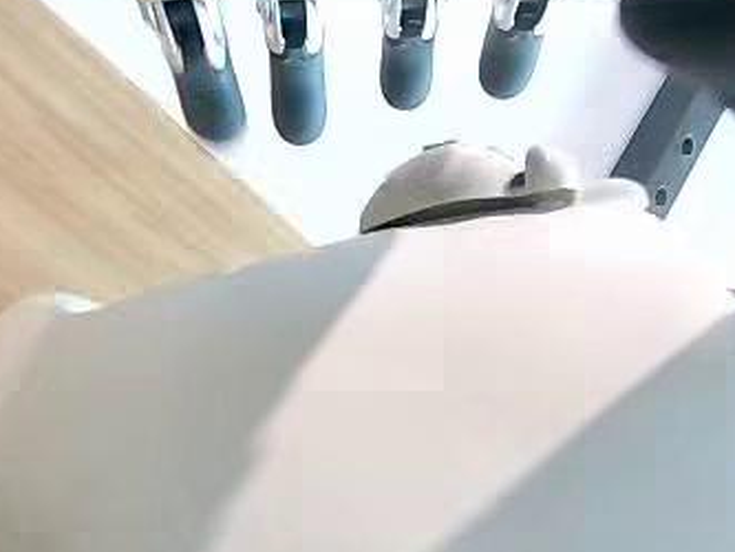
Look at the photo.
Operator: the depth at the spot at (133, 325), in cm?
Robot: 8.5 cm
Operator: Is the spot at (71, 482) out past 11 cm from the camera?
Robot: nope
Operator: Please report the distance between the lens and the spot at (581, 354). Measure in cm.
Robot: 7.2 cm
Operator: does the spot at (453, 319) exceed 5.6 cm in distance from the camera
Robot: yep
